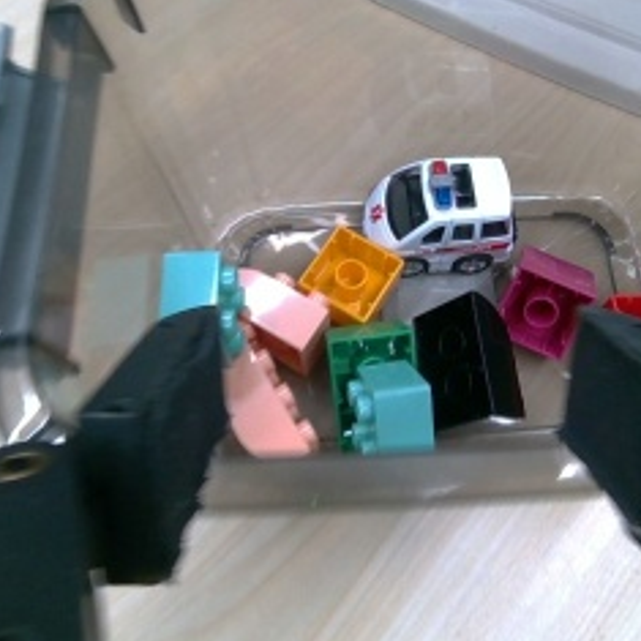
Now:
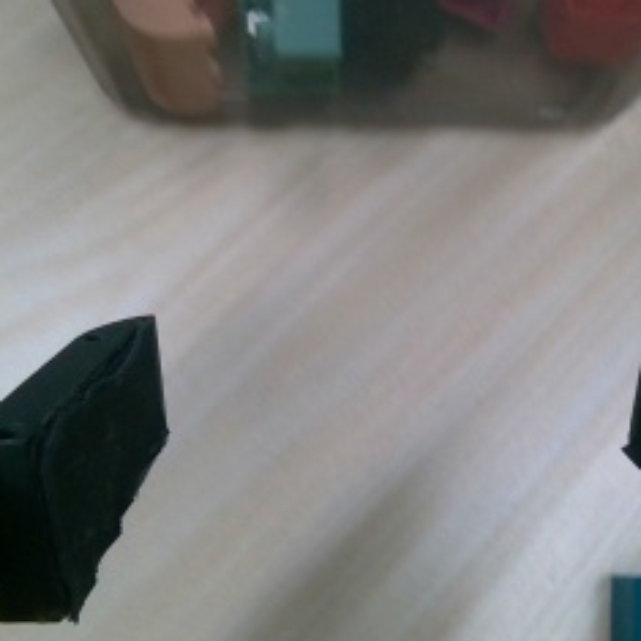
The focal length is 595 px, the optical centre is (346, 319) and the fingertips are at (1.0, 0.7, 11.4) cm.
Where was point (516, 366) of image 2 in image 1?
out of view
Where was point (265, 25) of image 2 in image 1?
[366, 432]
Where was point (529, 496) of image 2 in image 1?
out of view
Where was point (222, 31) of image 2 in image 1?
[326, 439]
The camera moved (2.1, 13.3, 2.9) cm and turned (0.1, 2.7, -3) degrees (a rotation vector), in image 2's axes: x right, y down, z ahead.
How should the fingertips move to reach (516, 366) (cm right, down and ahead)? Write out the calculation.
In image 1: out of view, so can't triangulate
Estimated depth ≈ 18.6 cm
Right of the camera = (x - centre x) × depth / focal length = (516 - 346) × 18.6 / 595 = 5.3 cm
Down from the camera = (y - centre y) × depth / focal length = (366 - 319) × 18.6 / 595 = 1.5 cm
From the fingertips = (right, down, depth) - fingertips = (5.3, 1.5, 18.6) - (1.0, 0.7, 11.4) = (4.3, 0.8, 7.2) cm
If I closed now, would that point be between the fingertips? no
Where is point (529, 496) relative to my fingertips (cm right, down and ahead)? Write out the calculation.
In image 1: out of view, so can't triangulate
Estimated depth ≈ 17.1 cm
Right of the camera = (x - centre x) × depth / focal length = (529 - 346) × 17.1 / 595 = 5.3 cm
Down from the camera = (y - centre y) × depth / focal length = (496 - 319) × 17.1 / 595 = 5.1 cm
From the fingertips = (right, down, depth) - fingertips = (5.3, 5.1, 17.1) - (1.0, 0.7, 11.4) = (4.3, 4.4, 5.7) cm
If I closed now, would that point be between the fingertips? no
